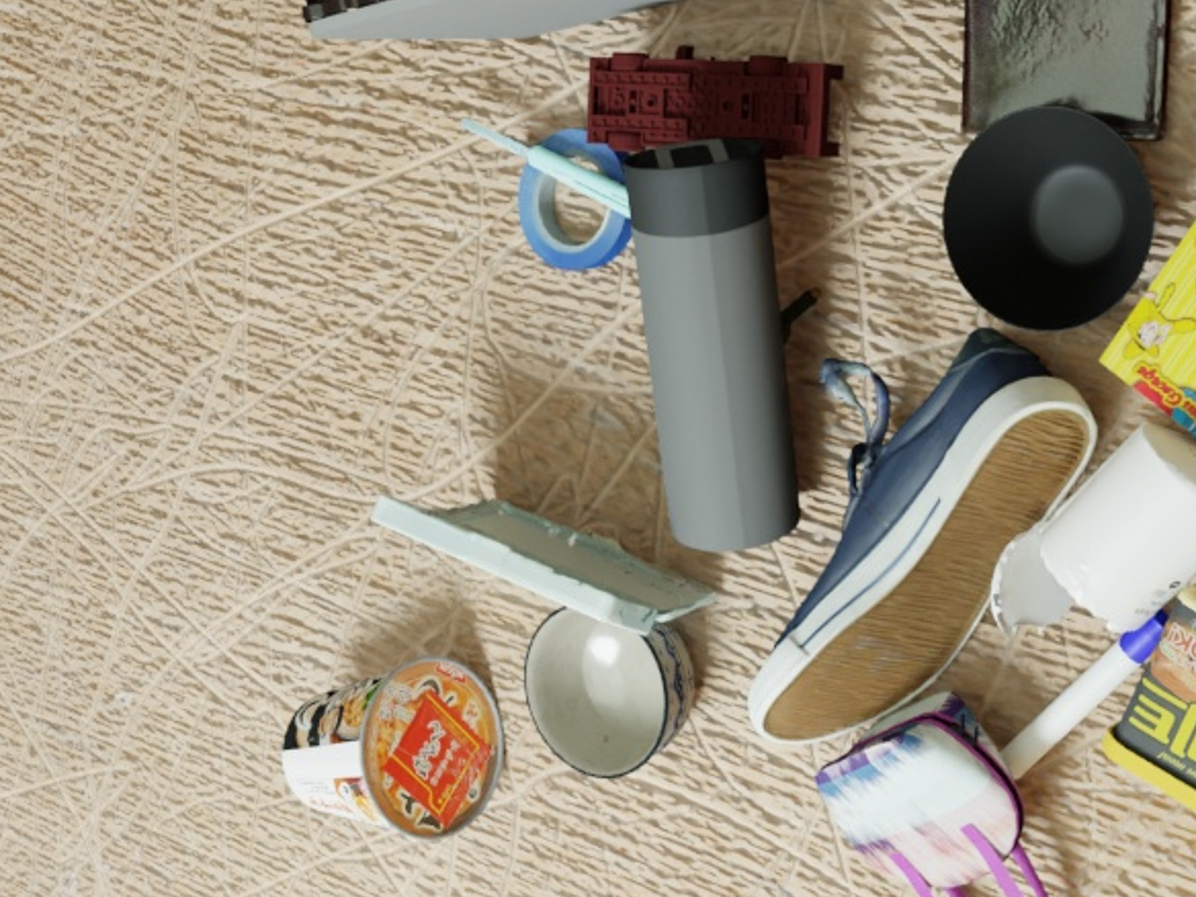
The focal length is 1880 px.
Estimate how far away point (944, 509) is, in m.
1.06
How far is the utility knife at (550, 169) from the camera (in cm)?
124.2
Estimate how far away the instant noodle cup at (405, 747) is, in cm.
133.0
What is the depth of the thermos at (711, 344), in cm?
112.6
